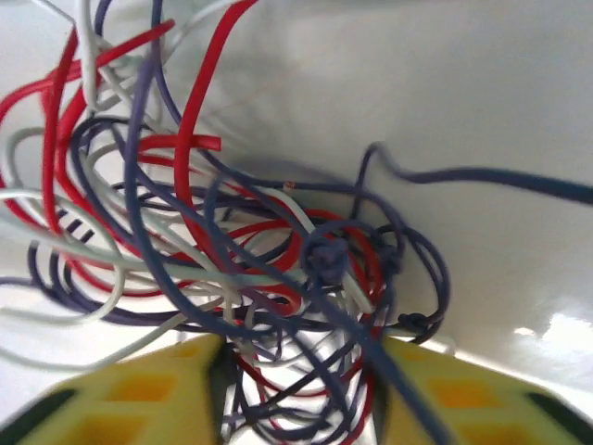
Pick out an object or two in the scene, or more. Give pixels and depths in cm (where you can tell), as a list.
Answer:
- cables (233,251)
- white table (445,83): 7.9 cm

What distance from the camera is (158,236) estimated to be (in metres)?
0.087

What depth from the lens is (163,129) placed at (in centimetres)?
10.9

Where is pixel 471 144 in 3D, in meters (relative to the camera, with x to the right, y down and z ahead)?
(0.039, -0.017, 0.080)

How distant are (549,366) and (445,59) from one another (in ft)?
0.254

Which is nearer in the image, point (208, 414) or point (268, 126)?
point (208, 414)

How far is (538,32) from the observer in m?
0.070

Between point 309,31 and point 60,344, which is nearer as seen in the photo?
point 309,31

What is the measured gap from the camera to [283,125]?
0.096m

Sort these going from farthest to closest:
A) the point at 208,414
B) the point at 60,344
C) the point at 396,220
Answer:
the point at 60,344, the point at 396,220, the point at 208,414

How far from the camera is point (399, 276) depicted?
0.316 feet

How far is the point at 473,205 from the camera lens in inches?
3.31

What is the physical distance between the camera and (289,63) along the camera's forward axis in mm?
91

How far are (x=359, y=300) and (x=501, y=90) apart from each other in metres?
0.054

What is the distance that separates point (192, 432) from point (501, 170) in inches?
3.17

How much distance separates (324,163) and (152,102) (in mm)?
56

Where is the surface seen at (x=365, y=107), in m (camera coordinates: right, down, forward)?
(0.017, -0.028, 0.087)

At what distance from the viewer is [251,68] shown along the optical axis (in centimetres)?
9.5
